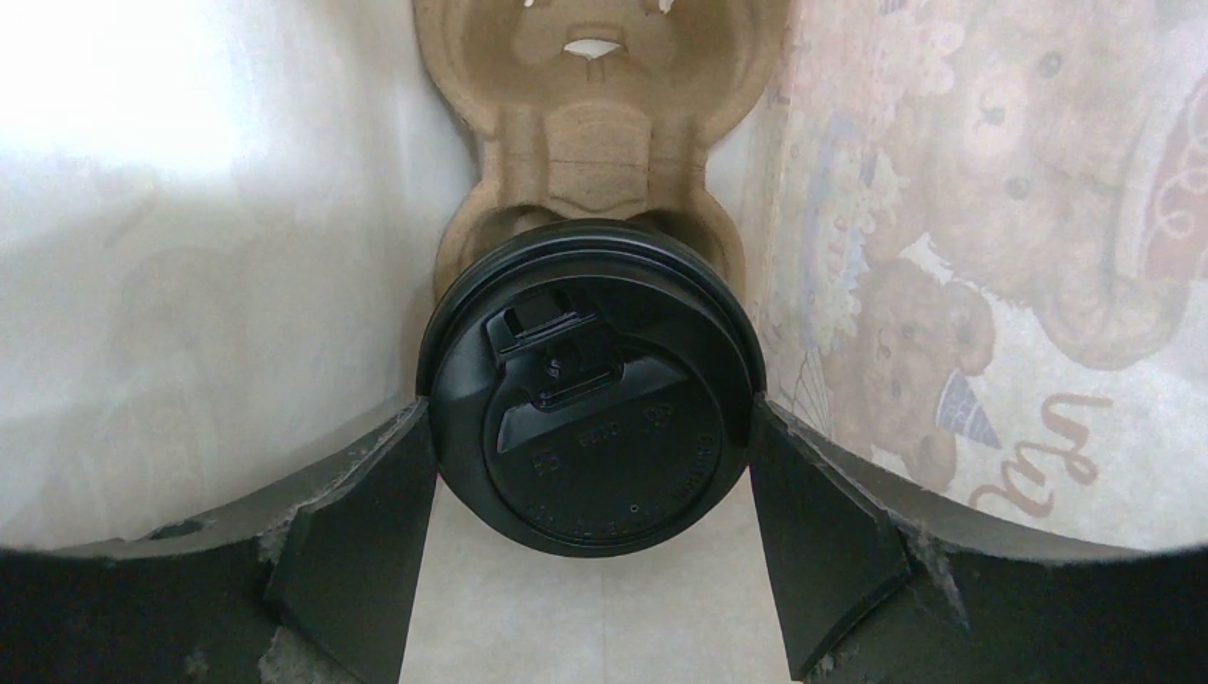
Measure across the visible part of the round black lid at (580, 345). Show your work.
Physical span ≈ 8.4 cm
Endpoints: (547, 227), (639, 547)
Span in pixels = sqrt((639 - 547)^2 + (547 - 227)^2) = 333 px
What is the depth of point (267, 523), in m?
0.077
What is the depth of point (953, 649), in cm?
6.3
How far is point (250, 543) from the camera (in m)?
0.067
